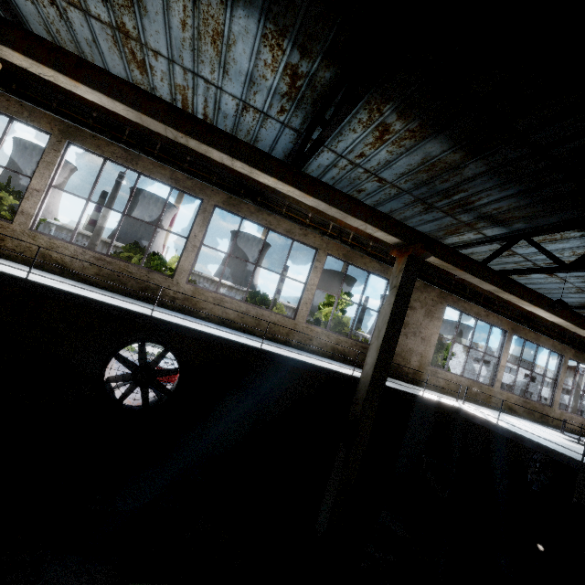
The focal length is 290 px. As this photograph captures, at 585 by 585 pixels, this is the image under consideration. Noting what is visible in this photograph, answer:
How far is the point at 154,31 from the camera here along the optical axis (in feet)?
19.5

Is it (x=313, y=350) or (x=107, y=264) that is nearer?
(x=107, y=264)

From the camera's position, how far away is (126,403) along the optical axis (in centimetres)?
858

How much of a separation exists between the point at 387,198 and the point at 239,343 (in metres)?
6.40

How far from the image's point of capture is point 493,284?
28.4ft

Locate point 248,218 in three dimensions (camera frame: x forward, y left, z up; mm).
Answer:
(9461, 1434, 2410)

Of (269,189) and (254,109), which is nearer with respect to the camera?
(254,109)

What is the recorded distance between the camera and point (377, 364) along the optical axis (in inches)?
293

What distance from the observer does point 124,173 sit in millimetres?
12391

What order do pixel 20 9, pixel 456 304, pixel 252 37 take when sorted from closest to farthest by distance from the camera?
1. pixel 252 37
2. pixel 20 9
3. pixel 456 304

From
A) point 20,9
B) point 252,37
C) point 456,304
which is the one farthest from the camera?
point 456,304

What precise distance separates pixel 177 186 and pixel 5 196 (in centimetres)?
2183

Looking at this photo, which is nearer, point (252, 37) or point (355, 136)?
point (252, 37)

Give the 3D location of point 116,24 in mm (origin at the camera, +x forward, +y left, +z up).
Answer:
(6066, 3649, 5564)

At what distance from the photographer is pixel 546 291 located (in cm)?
1234

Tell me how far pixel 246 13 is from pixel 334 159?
3877 mm

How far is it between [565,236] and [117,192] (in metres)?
15.8

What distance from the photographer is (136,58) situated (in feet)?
22.5

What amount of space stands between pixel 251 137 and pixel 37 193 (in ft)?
19.4

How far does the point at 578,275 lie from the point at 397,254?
287 inches

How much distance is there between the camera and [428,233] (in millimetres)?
10680

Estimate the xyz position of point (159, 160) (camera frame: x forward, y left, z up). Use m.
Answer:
(8.55, 3.89, 3.86)

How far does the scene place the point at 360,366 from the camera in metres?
10.8
